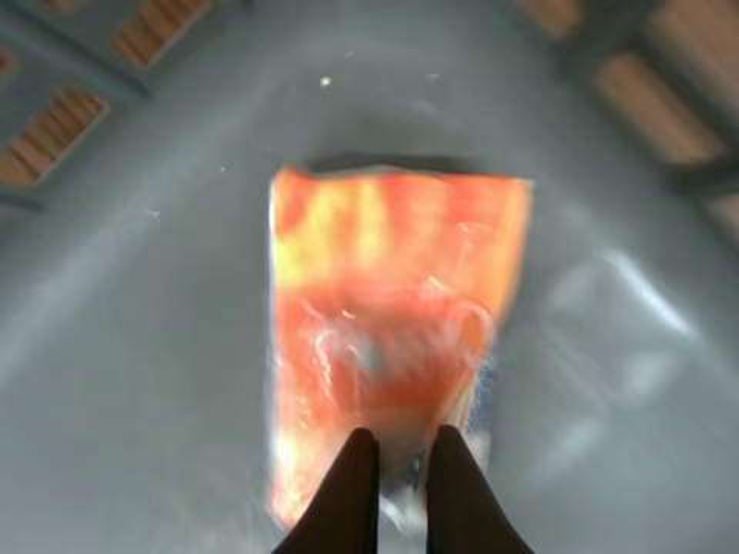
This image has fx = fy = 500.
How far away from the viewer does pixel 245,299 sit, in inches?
5.2 in

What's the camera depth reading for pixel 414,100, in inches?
5.1 in

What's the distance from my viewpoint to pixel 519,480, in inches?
4.9 in

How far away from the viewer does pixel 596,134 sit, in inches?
4.7 in

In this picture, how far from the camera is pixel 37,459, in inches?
5.5 in

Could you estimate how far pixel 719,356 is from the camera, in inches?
4.6 in

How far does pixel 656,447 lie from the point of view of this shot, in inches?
4.7 in

